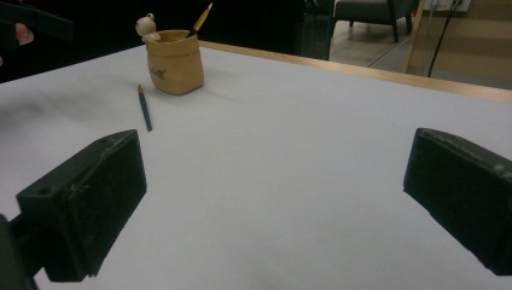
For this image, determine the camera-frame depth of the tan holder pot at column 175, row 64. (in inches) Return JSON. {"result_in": 14.3}
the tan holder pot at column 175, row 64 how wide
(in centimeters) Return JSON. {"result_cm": 7.4}
